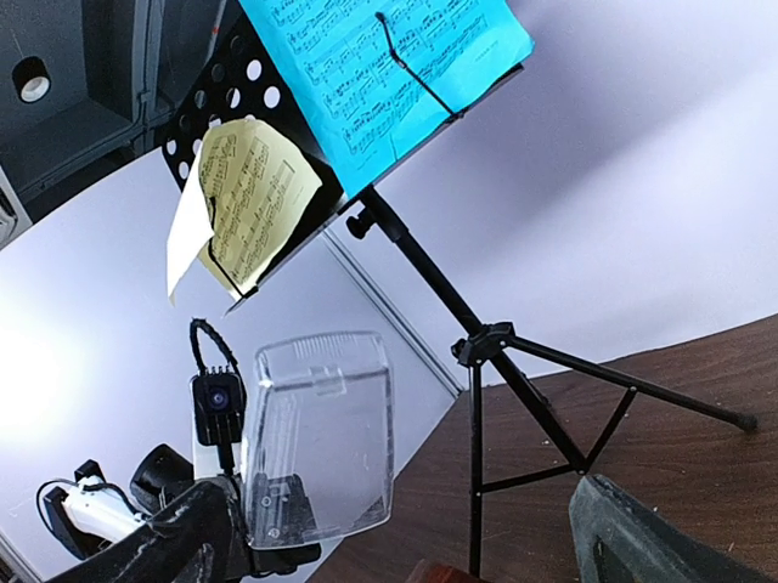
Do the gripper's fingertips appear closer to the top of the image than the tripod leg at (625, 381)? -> No.
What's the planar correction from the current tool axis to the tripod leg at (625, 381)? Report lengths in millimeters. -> Shift 233 mm right and 146 mm down.
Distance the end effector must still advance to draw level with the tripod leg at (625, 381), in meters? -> It's 0.238 m.
